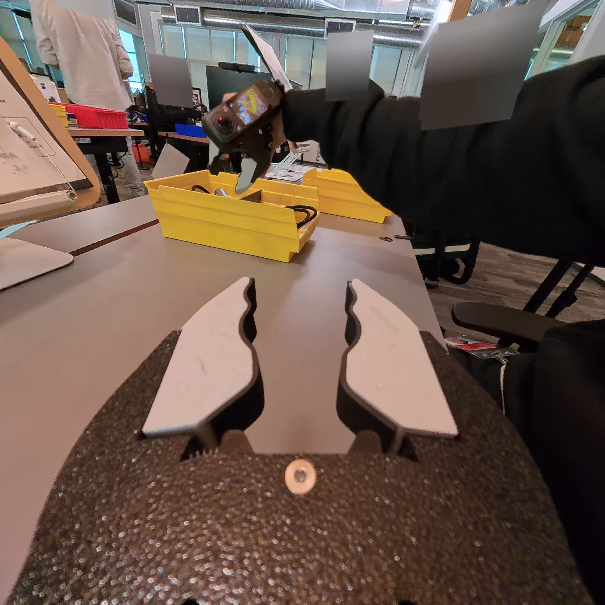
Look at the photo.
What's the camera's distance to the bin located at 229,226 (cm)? 46.1
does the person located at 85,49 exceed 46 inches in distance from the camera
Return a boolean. true
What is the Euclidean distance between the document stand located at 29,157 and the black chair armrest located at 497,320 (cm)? 74.2
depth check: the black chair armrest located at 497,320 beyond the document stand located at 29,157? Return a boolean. true
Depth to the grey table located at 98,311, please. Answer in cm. 31.3
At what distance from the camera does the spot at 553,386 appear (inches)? 10.2
